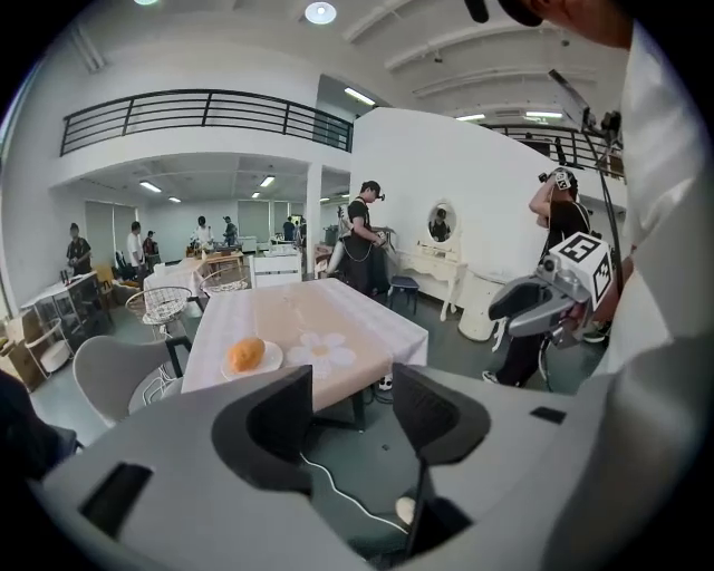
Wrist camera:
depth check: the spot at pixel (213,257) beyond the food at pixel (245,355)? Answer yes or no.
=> yes
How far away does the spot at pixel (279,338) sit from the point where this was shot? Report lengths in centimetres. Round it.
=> 46 cm
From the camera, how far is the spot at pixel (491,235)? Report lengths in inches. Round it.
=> 71 in
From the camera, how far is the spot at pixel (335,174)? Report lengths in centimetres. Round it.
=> 383 cm
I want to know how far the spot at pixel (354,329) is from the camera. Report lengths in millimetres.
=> 545 mm
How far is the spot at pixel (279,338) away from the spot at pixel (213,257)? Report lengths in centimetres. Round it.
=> 364 cm
